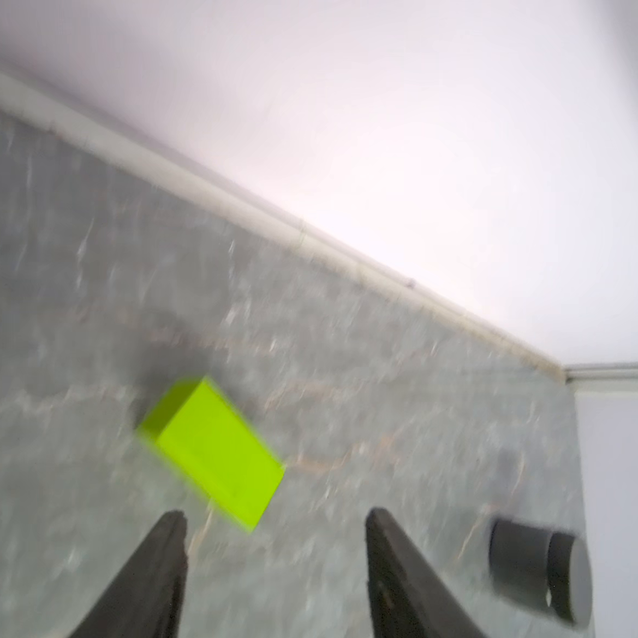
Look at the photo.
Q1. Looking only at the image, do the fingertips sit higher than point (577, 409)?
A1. No.

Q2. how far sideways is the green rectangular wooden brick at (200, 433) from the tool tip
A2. 2.8cm to the left, roughly.

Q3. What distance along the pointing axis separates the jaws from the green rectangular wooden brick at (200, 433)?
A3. 5.4cm along the approach axis.

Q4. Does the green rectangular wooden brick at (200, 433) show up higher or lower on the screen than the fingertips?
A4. In the photo, the green rectangular wooden brick at (200, 433) appears higher than the fingertips.

